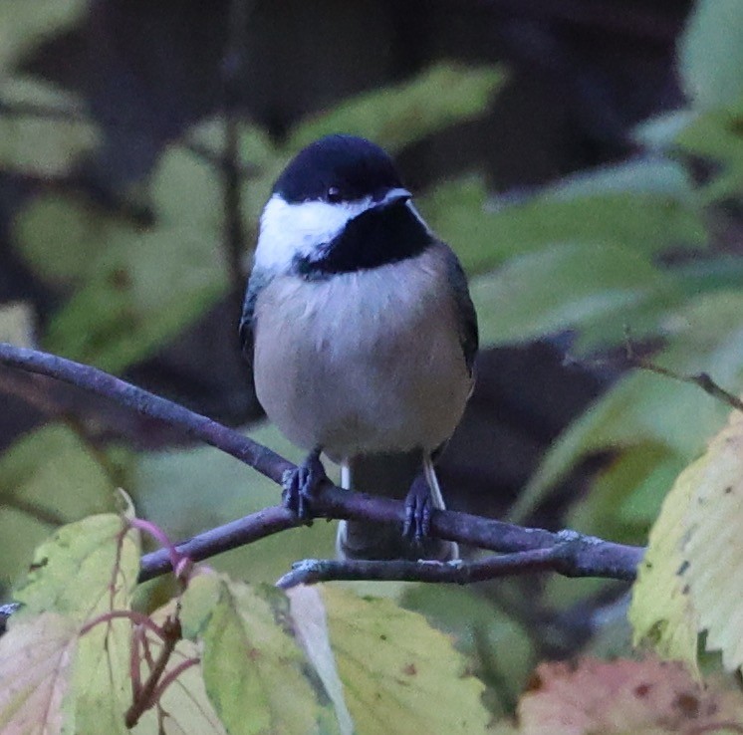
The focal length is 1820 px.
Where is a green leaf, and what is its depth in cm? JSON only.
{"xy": [570, 214], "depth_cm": 50.1}
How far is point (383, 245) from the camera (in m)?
0.483
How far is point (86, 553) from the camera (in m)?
0.315
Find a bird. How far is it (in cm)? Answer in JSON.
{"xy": [359, 340], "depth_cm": 46.4}
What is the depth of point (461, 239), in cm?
51.5
